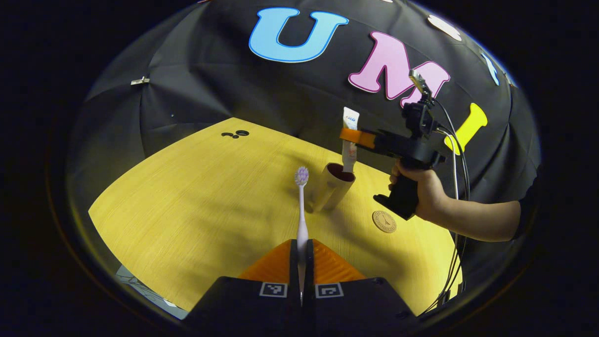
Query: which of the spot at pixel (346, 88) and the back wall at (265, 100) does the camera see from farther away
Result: back wall at (265, 100)
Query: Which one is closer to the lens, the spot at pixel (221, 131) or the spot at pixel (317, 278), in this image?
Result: spot at pixel (317, 278)
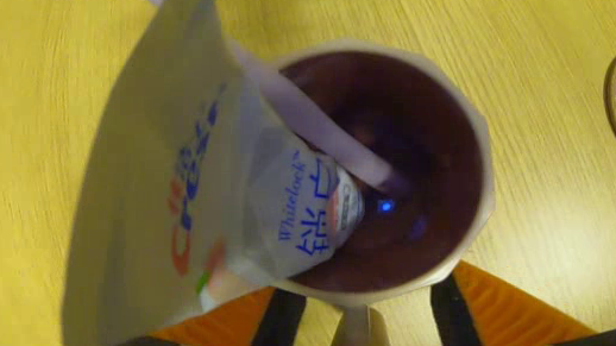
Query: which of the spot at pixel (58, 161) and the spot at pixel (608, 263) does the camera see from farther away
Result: spot at pixel (58, 161)
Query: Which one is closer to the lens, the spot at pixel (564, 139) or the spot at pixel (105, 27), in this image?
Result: spot at pixel (564, 139)
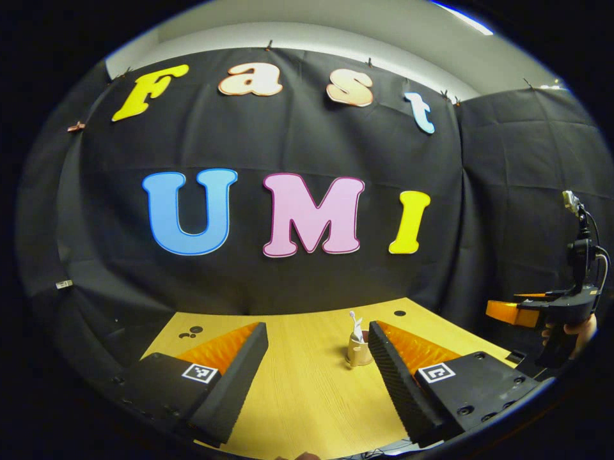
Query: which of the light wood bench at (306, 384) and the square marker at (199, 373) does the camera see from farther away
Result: light wood bench
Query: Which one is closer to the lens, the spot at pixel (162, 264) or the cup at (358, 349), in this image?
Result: cup at (358, 349)
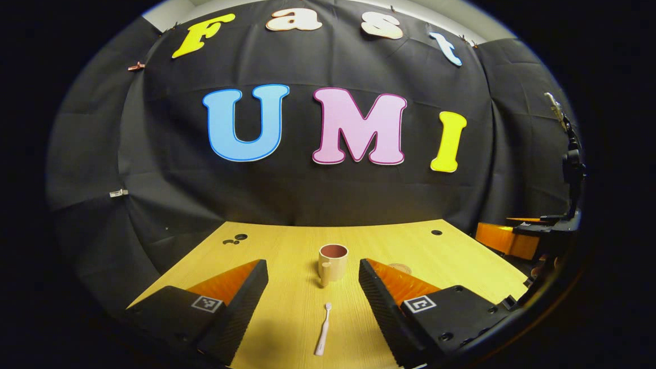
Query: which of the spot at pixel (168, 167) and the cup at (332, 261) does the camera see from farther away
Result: spot at pixel (168, 167)
